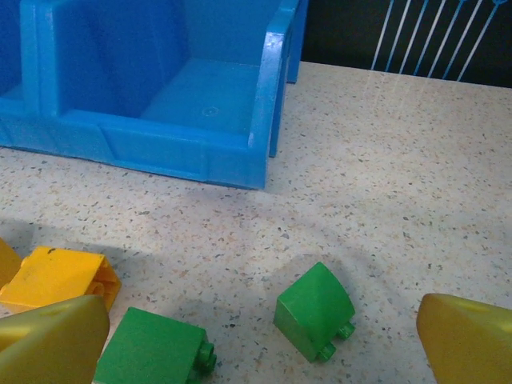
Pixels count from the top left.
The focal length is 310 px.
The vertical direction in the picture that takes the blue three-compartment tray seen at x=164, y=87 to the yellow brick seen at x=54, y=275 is down.
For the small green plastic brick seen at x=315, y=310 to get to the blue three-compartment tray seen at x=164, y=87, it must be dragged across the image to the left.
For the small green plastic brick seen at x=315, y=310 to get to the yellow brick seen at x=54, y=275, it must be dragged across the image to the left.
